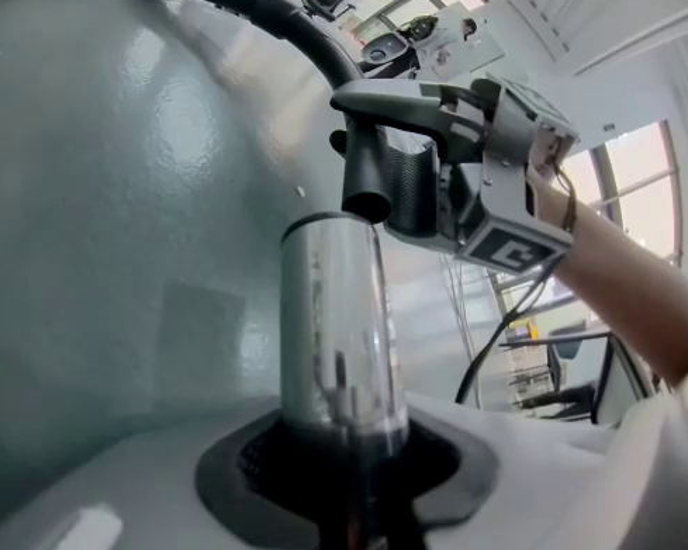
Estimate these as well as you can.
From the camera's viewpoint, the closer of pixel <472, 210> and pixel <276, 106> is pixel <472, 210>.
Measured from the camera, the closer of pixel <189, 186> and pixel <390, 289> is pixel <189, 186>.
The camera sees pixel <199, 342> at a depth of 7.9 cm.
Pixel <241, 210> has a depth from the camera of 11.7 cm.
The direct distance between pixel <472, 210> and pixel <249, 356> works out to 15.5 cm.
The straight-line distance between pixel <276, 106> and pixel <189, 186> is 15.5 cm.
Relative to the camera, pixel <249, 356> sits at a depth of 9.6 cm.
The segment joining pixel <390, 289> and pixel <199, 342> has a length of 19.5 cm.
